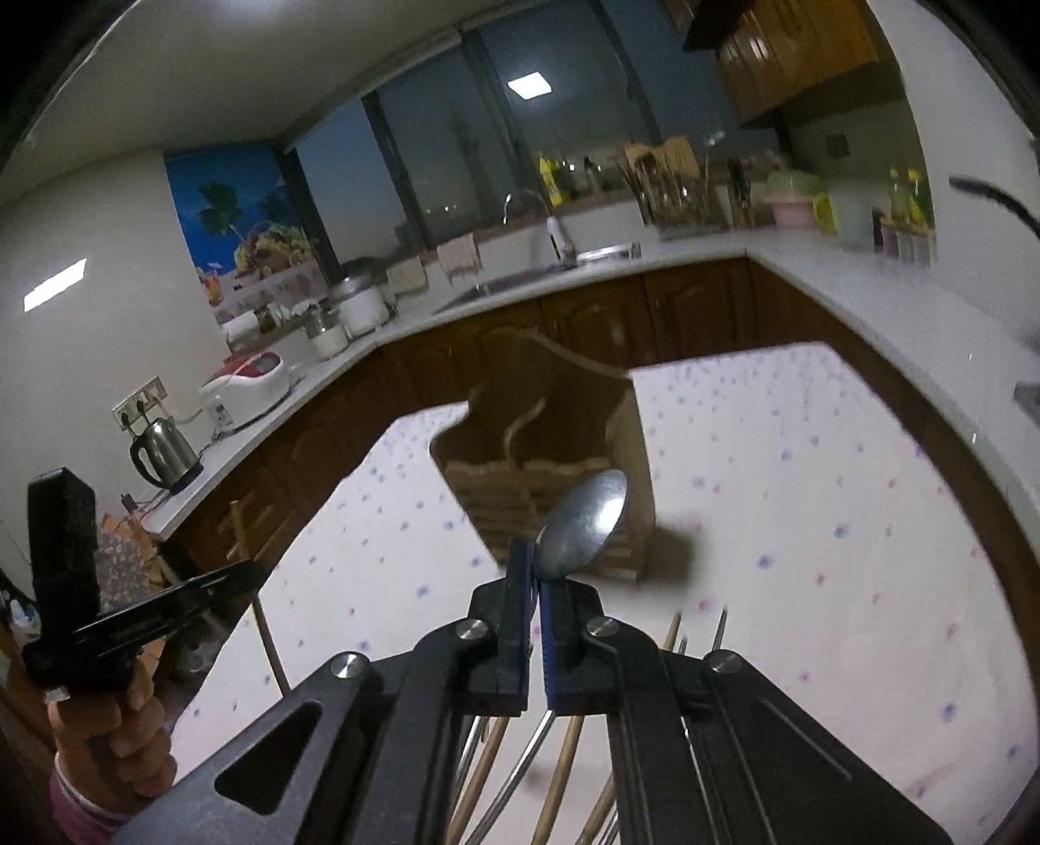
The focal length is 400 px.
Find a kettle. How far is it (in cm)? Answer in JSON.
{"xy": [186, 465], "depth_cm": 87.1}
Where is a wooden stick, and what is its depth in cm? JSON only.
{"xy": [474, 787], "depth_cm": 18.7}
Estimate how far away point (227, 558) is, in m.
0.851
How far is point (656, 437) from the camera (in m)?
0.446
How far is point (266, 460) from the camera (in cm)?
103.0
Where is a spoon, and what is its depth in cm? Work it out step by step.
Position in the image: (583, 520)
Edge pixels: (543, 580), (617, 469)
Size in pixels = sqrt((617 - 543)^2 + (580 - 469)^2) = 133 px
Physical size: about 3.6 cm
Distance = focal length * physical size / size in pixels = 400 * 3.6 / 133 = 10.8 cm
